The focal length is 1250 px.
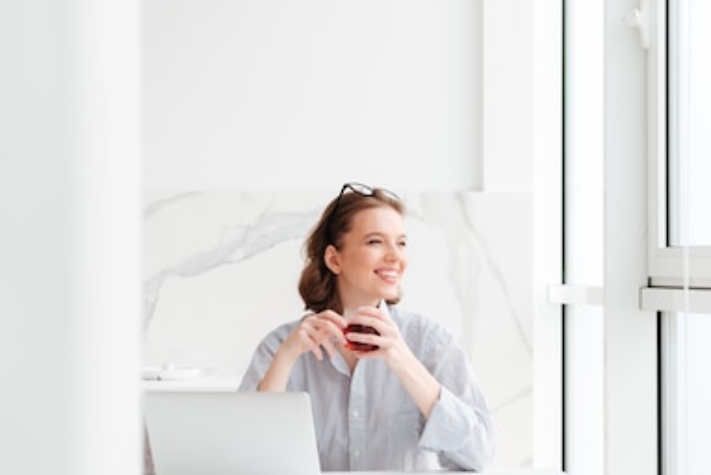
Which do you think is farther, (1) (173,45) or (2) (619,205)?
(1) (173,45)

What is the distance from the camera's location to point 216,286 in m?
3.94

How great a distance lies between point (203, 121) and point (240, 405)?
6.33 feet

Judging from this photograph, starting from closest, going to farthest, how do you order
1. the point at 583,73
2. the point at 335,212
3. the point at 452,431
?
the point at 452,431 → the point at 335,212 → the point at 583,73

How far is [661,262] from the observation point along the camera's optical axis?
9.93 feet

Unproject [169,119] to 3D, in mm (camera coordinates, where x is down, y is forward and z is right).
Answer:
(-380, 4049, -599)

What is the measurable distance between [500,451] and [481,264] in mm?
609

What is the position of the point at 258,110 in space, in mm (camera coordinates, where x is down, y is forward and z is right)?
(-412, 4070, -313)

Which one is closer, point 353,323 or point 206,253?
point 353,323

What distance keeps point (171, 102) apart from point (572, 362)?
154cm

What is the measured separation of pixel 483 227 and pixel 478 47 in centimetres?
61

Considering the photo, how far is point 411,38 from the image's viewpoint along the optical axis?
13.6 feet

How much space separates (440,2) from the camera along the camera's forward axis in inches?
164

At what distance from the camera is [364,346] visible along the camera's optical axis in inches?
110

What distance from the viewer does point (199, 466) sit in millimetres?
2294

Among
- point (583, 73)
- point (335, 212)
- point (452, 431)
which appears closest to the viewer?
point (452, 431)

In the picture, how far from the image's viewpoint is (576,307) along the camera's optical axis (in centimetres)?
395

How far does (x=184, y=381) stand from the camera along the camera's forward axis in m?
3.67

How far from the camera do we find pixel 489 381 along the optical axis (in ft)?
13.1

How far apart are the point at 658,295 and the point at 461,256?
110 cm

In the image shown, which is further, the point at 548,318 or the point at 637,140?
the point at 548,318

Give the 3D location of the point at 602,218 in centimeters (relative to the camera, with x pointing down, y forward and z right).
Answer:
(-5, 340, 67)

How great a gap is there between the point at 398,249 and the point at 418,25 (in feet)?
4.10
